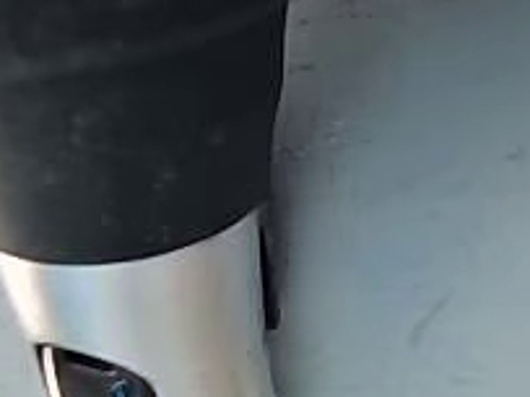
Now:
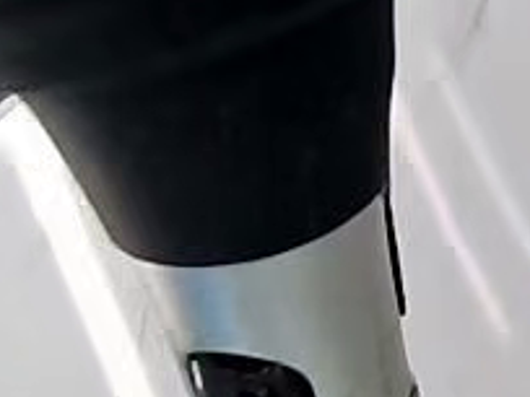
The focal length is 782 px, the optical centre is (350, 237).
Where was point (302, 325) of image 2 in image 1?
moved
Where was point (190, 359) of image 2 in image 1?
on the gripper
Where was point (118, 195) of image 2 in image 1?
on the gripper
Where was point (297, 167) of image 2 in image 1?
on the gripper
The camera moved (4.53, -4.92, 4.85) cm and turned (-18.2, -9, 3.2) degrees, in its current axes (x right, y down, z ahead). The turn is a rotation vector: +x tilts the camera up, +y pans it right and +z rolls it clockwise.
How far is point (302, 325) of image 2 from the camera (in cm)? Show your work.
Match in image 1: it moved, so can't triangulate
Depth ≈ 7.4 cm
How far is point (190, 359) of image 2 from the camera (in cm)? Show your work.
Match in image 1: it moves with the camera, so can't triangulate
Depth ≈ 7.7 cm
